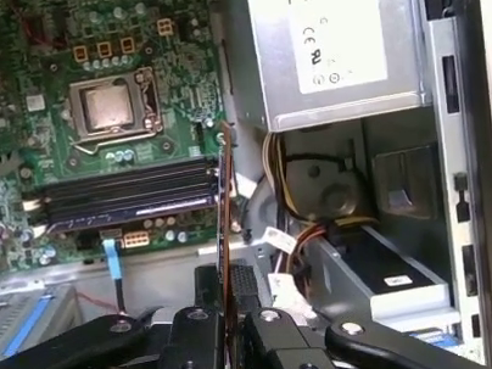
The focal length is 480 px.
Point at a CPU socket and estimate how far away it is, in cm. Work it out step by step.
Pixel: (113, 107)
Edge pixels: (71, 113), (157, 100)
Size in pixels = √((157 - 71)² + (113 - 100)²) = 87 px
True size ≈ 6.7 cm
Depth = focal length · true size / size in pixels = 480 · 6.7 / 87 = 37.0 cm
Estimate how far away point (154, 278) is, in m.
0.411
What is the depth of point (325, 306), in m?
0.354
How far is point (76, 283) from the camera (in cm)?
41.1
